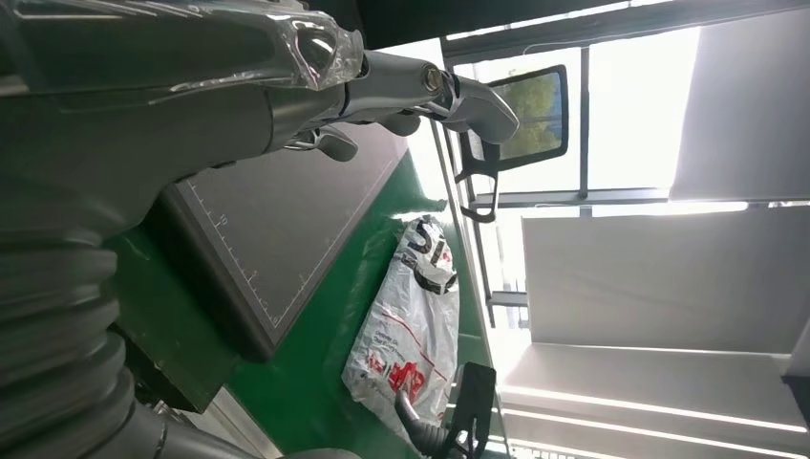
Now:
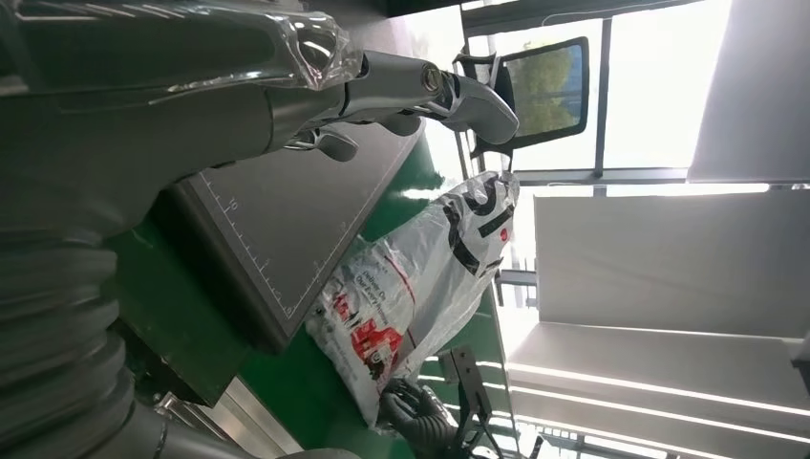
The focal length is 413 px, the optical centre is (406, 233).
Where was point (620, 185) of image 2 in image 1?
[606, 205]
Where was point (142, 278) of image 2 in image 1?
[138, 288]
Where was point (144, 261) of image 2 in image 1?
[140, 272]
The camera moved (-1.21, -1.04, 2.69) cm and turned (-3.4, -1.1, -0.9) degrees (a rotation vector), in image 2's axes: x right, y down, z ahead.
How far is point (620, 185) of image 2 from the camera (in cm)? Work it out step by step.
In image 1: (606, 205)
Lens distortion: small
With the camera's turn undone = (606, 205) rotated by (3.4, 1.1, 0.9) degrees = (618, 183)
Parallax in x = 618 − 620 = -2 px, too small to triangulate
Depth by eye ≈ 332.3 cm
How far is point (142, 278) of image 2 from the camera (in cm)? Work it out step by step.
In image 1: (138, 288)
Lens distortion: small
With the camera's turn undone = (138, 288) rotated by (3.4, 1.1, 0.9) degrees = (150, 259)
Parallax in y = 259 − 278 = -19 px
Pixels from centre = 259 − 233 = 26 px
Depth = (focal length × move down − pixels from centre × move ahead) ÷ parallax = (413 × (-1.04) − 26 × 2.69) ÷ (-19) = (-429.52 − 69.94) ÷ (-19) = -499.46 ÷ (-19) = 26.3 cm
